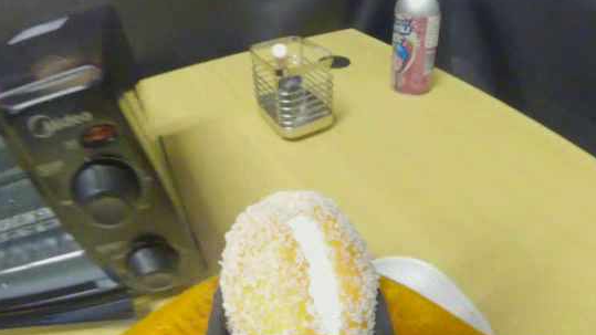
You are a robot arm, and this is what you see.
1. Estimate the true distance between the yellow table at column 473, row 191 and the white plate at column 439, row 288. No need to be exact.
6 inches
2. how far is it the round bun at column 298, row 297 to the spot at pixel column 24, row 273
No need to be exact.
9 inches
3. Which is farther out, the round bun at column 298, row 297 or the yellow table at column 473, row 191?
the yellow table
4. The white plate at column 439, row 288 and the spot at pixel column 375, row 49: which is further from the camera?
the spot at pixel column 375, row 49
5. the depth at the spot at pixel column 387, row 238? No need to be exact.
12 inches
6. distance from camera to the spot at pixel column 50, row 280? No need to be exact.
8 inches
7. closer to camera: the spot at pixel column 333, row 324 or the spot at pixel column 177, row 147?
the spot at pixel column 333, row 324
